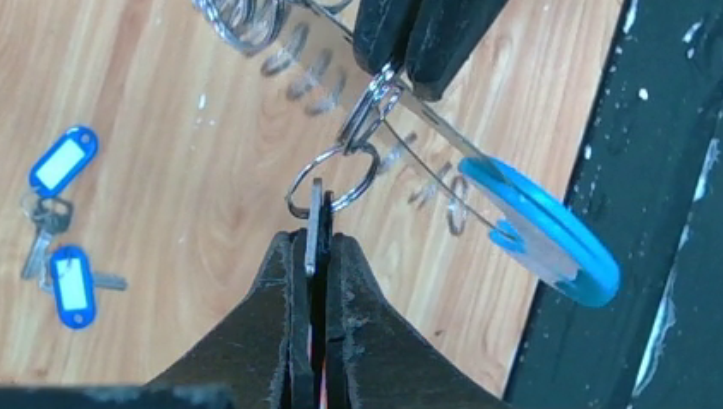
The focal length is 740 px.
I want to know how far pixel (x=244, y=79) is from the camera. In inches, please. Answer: around 16.6 inches
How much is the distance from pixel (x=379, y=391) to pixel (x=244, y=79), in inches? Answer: around 14.2 inches
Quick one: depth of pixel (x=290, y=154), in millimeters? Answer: around 422 millimeters
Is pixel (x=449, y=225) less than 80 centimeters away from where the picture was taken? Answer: yep
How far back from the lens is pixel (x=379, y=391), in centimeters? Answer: around 7.9 centimeters
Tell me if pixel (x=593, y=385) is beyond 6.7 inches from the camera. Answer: yep
